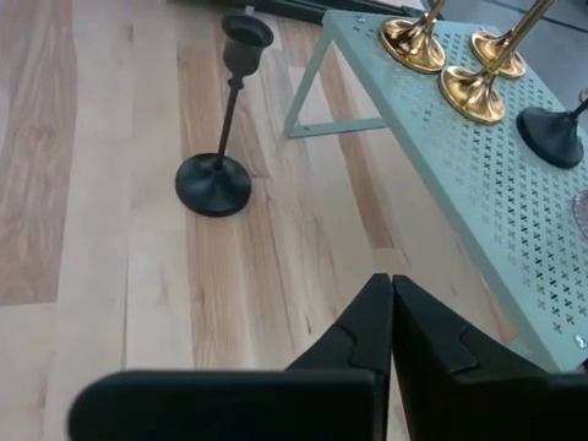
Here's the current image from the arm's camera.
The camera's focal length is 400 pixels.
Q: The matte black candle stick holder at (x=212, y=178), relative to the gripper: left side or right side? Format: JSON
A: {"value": "left"}
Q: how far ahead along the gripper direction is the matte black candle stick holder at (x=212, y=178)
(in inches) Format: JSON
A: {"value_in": 10.0}
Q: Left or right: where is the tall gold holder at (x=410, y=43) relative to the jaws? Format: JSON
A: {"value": "right"}
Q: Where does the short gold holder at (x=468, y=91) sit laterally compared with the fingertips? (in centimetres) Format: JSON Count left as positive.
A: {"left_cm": -8.4}
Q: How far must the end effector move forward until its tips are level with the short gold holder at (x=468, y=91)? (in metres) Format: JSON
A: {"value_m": 0.256}
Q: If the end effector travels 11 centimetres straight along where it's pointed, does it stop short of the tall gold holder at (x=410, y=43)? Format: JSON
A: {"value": true}
